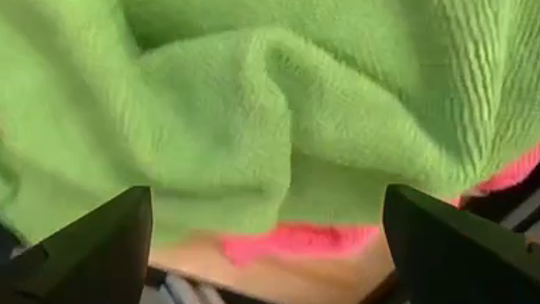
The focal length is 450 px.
(1) How far left or right of the fingertips is the pink towel at x=295, y=240? Report lengths in cm. No need to be exact. Answer in a sentence.
Solution: The lateral shift required before the jaws line up with the pink towel at x=295, y=240 is 2 cm right.
(2) how far should the hand go to the side and up or down to be in front of the green towel at x=267, y=42
Report lengths in cm. No need to be exact. Answer in a sentence.
Solution: For the TCP to aim directly at the green towel at x=267, y=42, the required in-plane correction is 0 cm left and 3 cm up.
(3) tell me up or down in the wrist image to point at the pink towel at x=295, y=240
Answer in a sentence.
Solution: To point straight at the pink towel at x=295, y=240, the robot's hand shifts in its camera picture down.
